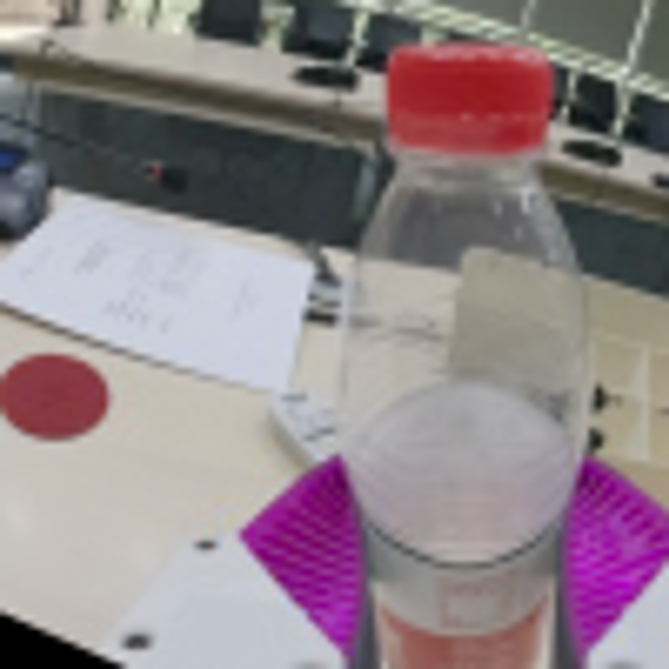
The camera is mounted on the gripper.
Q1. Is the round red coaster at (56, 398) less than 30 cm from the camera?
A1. no

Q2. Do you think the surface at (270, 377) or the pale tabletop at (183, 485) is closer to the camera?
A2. The closer one is the pale tabletop at (183, 485).

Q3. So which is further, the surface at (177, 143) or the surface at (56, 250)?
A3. The surface at (177, 143).

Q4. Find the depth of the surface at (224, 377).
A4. About 45.2 cm.

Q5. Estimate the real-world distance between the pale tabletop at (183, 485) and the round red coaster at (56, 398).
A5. That's roughly 11.7 cm.

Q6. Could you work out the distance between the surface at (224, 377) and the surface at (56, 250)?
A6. About 23.1 cm.

